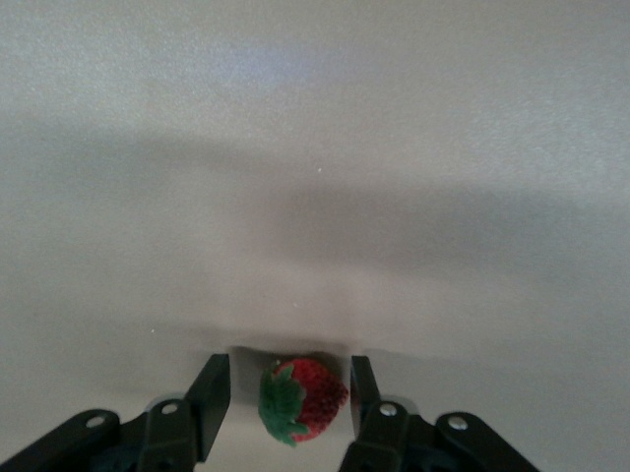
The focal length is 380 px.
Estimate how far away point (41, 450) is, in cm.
9.6
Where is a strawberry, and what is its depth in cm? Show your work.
Location: (302, 397)
Endpoints: (268, 430), (324, 367)
Size in the image = sqrt((324 - 268)^2 + (430 - 367)^2) = 84 px
Actual size: about 3.2 cm
Depth = focal length * actual size / size in the image = 380 * 3.2 / 84 = 14.5 cm
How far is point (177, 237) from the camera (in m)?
0.151
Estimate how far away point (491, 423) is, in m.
0.171
